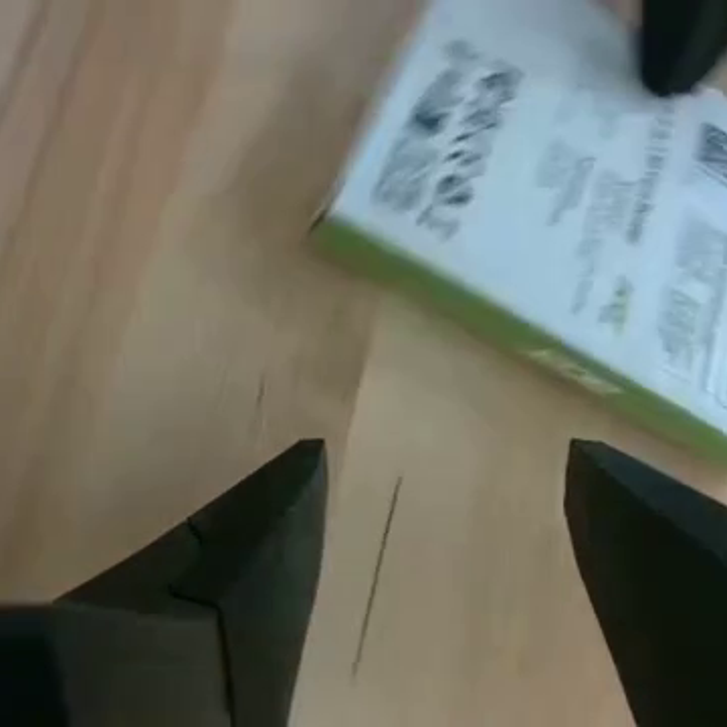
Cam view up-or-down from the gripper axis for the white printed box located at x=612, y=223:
Up.
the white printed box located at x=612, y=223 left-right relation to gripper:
Right.
